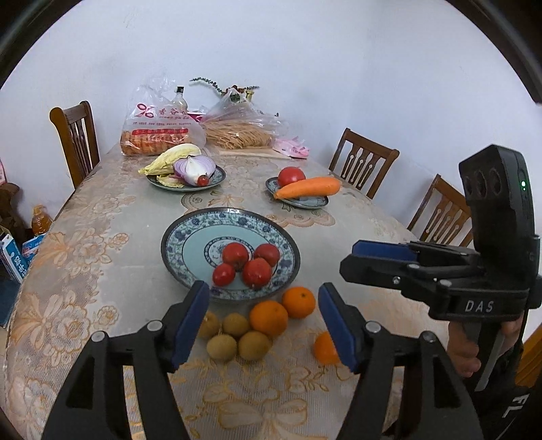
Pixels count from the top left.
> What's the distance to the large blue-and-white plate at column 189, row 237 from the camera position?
Maybe 270 millimetres.
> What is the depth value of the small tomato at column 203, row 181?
Roughly 364 millimetres.
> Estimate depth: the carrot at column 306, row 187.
Roughly 411 millimetres from the viewpoint.
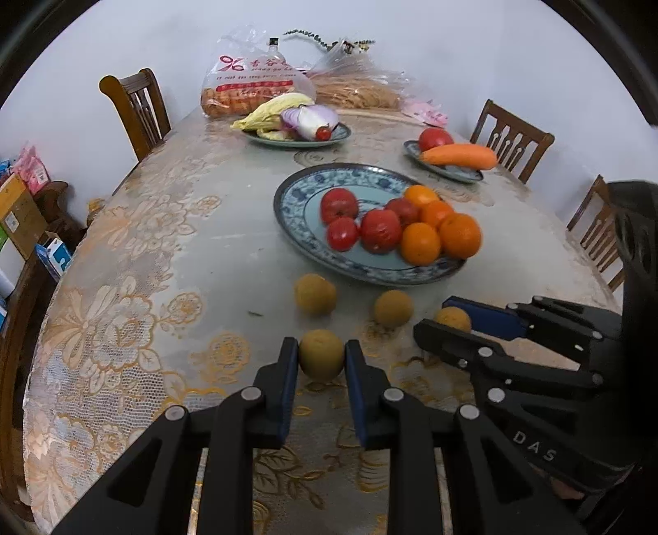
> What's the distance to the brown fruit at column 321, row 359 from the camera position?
Maybe 106 millimetres.
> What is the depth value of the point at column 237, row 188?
Roughly 246 millimetres.
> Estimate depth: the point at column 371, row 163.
Roughly 319 millimetres from the viewpoint.
